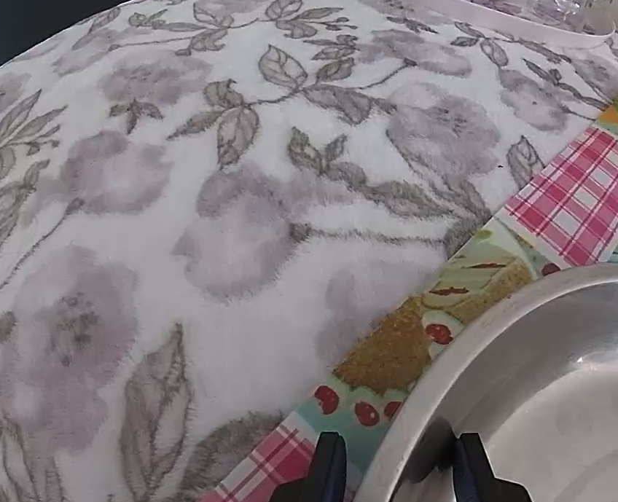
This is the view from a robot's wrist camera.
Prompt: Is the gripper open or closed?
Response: Open, with its fingers apart

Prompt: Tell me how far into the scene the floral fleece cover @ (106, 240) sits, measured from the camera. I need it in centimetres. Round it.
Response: 17 cm

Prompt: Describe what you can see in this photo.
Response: A gripper's dark fingers are at the rim of a silver metal dish resting on a colourful patterned mat, with a white fabric printed with purple-grey flowers and leaves spread out beside it.

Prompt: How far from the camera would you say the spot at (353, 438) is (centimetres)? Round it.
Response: 12 cm

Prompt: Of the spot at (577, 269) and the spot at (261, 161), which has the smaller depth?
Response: the spot at (577, 269)

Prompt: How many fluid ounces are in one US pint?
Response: 16 fluid ounces

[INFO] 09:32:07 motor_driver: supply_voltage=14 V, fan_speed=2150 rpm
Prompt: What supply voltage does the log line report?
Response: The log line reports a supply voltage of 14 V.

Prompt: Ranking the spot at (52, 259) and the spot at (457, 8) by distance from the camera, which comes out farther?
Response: the spot at (457, 8)

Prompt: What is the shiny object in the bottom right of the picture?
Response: A round metal bowl or pan

